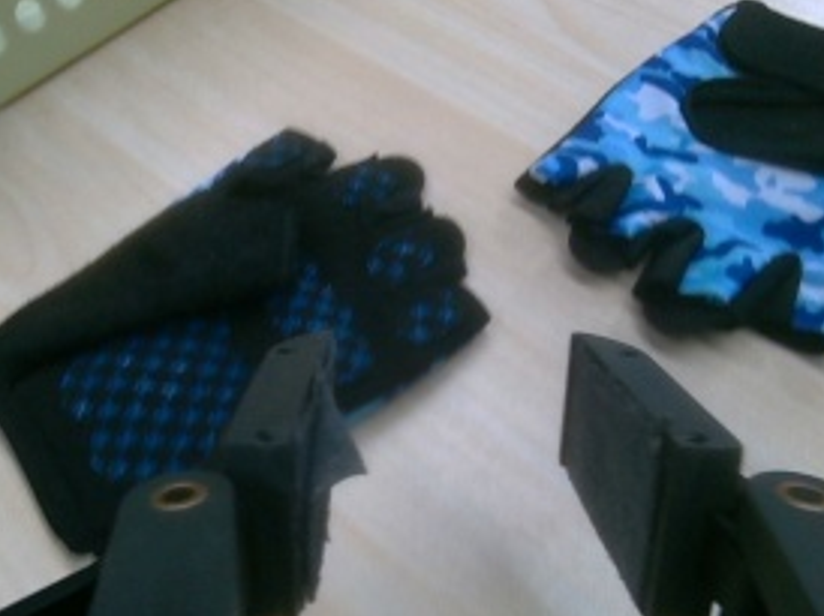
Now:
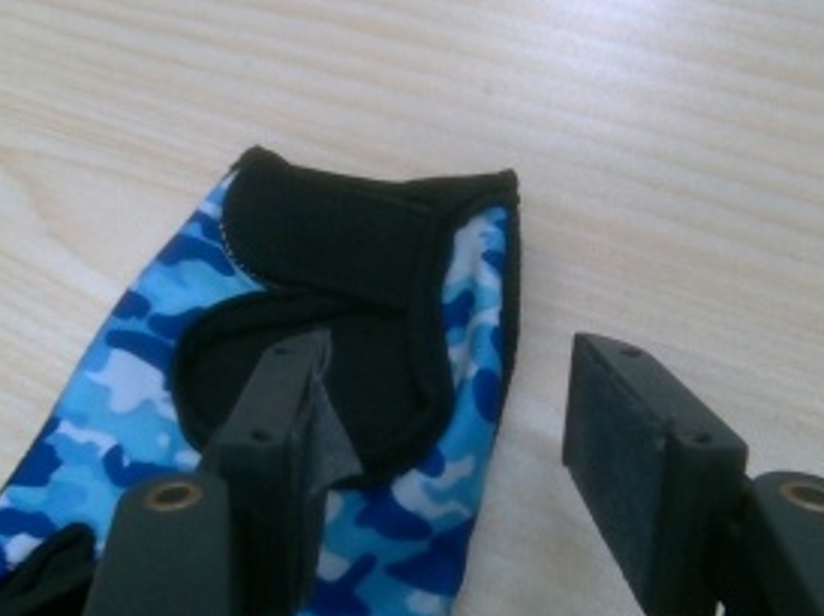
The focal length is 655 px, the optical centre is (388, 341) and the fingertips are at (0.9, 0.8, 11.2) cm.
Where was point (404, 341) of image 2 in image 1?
out of view
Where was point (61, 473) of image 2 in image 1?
[607, 139]
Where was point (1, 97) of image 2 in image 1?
out of view
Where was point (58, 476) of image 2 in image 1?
[605, 140]
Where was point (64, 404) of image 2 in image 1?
[606, 105]
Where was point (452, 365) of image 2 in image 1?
out of view
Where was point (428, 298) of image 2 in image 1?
out of view
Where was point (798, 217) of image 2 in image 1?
out of view
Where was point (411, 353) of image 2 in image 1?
out of view
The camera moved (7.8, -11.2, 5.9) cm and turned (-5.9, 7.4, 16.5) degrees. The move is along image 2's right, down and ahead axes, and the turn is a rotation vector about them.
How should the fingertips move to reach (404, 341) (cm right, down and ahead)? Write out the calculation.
Same point in image 1: out of view, so can't triangulate
Depth ≈ 12.7 cm
Right of the camera = (x - centre x) * depth / focal length = (404 - 388) * 12.7 / 655 = 0.3 cm
Down from the camera = (y - centre y) * depth / focal length = (341 - 341) * 12.7 / 655 = 0.0 cm
From the fingertips = (right, down, depth) - fingertips = (0.3, 0.0, 12.7) - (0.9, 0.8, 11.2) = (-0.6, -0.8, 1.5) cm
Between the fingers? no
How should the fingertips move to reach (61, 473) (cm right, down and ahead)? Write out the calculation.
Same point in image 1: (607, 139)
Lens distortion: small
Without the rotation = (607, 139) rotated by (5.9, -7.4, -16.5) degrees = (449, 27)
Shift in y = 27 - 473 = -446 px
Pixels from centre = 27 - 341 = -314 px
Depth = (focal length * move down - pixels from centre * move ahead) / shift = (655 * (-11.2) - (-314) * 5.9) / (-446) = (-7336 - (-1852.6)) / (-446) = -5483.4 / (-446) = 12.3 cm
Right of the camera = (x - centre x) * depth / focal length = (61 - 388) * 12.3 / 655 = -6.1 cm
Down from the camera = (y - centre y) * depth / focal length = (473 - 341) * 12.3 / 655 = 2.5 cm
From the fingertips = (right, down, depth) - fingertips = (-6.1, 2.5, 12.3) - (0.9, 0.8, 11.2) = (-7.0, 1.7, 1.1) cm
Between the fingers? no
